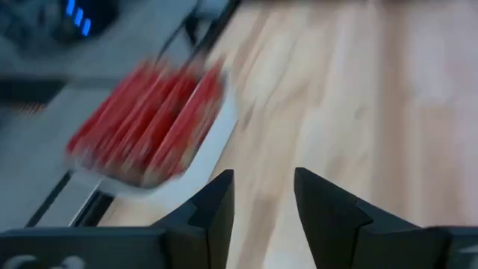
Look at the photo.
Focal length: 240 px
Which way is the red popcorn bag at 175,154 from the fingertips, left or right, and how far, in centimeters? Answer: The lateral shift required before the jaws line up with the red popcorn bag at 175,154 is 7.8 cm left.
Report the distance the red popcorn bag at 175,154 lies ahead of the fingertips along the gripper's heading. (Unit: centimeters) Answer: In the pointing direction, the distance still to close between the jaws and the red popcorn bag at 175,154 is 12.8 cm.
